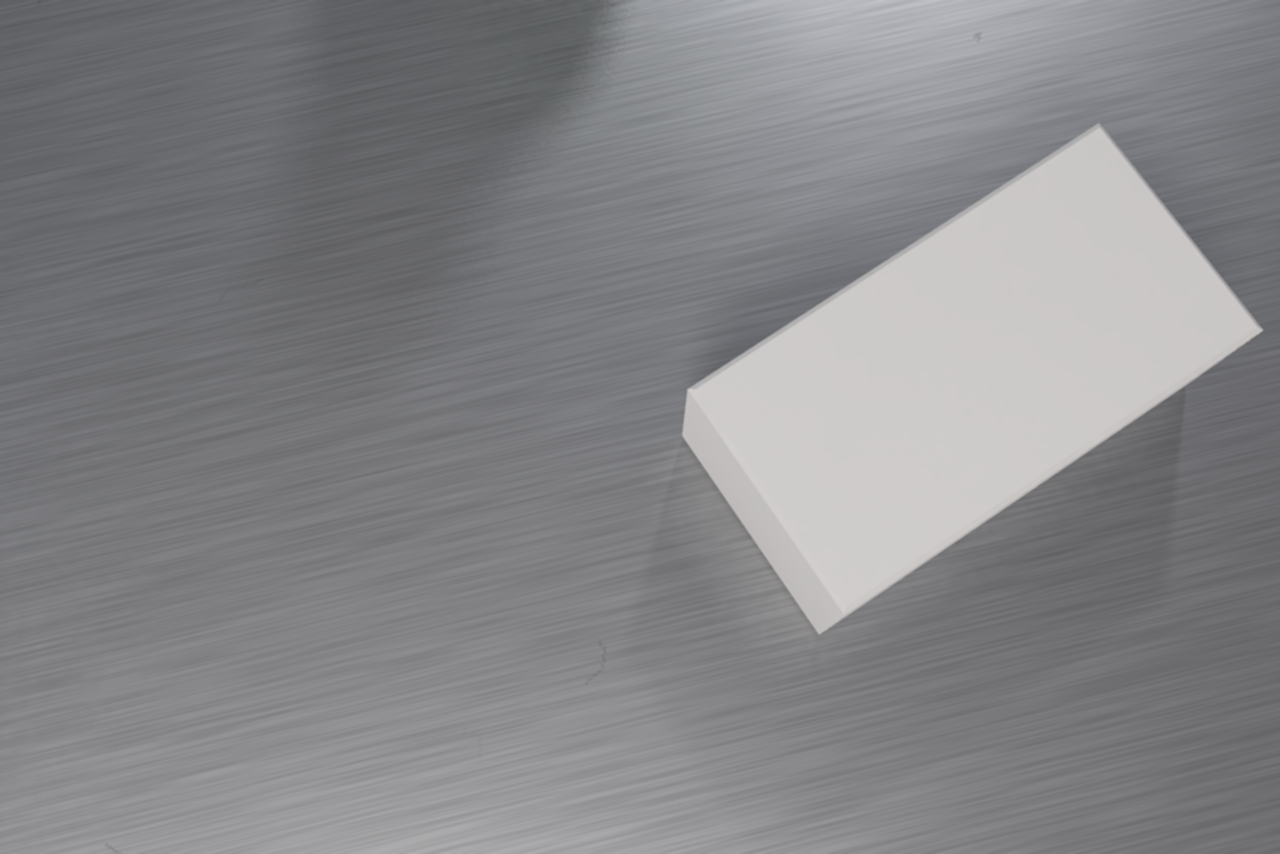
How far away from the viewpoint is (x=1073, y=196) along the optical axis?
220 millimetres

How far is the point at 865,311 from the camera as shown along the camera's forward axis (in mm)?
216

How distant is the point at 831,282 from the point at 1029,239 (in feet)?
0.134

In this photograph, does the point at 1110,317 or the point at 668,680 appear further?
the point at 668,680

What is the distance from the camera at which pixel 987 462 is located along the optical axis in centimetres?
21.1

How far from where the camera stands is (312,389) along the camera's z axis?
0.808 ft

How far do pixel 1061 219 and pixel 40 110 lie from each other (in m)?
0.172

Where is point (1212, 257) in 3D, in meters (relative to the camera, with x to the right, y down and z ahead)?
(0.097, -0.029, 0.251)

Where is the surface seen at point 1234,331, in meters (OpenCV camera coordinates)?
(0.086, -0.014, 0.215)

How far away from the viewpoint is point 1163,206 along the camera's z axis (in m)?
0.220

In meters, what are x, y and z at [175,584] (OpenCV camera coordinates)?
(-0.075, 0.025, 0.239)

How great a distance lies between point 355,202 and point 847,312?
9.0cm

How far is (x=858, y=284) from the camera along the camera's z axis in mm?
217

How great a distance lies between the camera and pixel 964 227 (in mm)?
219

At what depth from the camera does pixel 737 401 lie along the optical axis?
213mm

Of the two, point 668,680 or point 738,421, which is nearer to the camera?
point 738,421

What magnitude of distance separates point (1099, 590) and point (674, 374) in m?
0.077

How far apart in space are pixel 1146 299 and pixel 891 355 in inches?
1.51

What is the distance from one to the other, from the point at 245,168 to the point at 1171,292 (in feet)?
0.499

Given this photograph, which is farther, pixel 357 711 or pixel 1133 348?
pixel 357 711

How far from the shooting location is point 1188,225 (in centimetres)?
25.3
